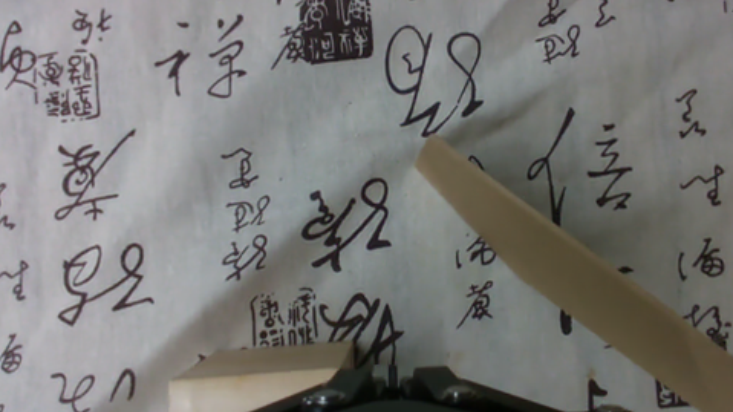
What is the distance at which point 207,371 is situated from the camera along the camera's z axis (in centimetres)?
26.5

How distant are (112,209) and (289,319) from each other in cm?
8.9

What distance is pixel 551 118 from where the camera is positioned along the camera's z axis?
29.1 cm

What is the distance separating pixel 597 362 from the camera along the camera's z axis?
286mm

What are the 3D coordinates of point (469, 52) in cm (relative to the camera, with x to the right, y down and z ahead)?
(4.4, -6.6, 29.3)

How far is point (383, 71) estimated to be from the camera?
29.5cm

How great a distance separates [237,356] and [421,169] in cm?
10.7

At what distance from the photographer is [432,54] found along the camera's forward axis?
29.4 cm

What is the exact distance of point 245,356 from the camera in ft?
0.919

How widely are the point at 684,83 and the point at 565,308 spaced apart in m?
0.110

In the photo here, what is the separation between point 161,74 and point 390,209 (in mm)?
114

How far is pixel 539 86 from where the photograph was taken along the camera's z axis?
0.957 ft

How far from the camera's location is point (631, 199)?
288 millimetres

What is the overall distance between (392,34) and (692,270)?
16.1 centimetres

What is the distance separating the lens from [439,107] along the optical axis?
0.963ft

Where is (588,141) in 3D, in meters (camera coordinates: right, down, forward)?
(0.095, -0.027, 0.290)

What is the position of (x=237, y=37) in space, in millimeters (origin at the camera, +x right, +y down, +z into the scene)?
(-55, -73, 300)

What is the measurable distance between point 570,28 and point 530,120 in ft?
0.141
